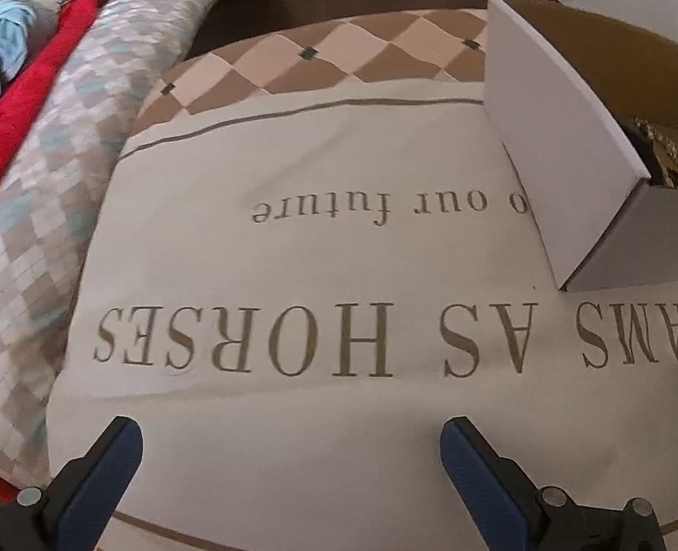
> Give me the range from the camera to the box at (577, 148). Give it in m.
about 0.098 meters
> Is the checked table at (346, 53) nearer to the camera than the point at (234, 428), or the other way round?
the point at (234, 428)
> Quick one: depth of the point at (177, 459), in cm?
about 12.3 centimeters
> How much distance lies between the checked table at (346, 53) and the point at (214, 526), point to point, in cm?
about 28.7 centimeters
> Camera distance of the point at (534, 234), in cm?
about 14.5 centimeters
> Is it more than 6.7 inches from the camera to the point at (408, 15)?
yes
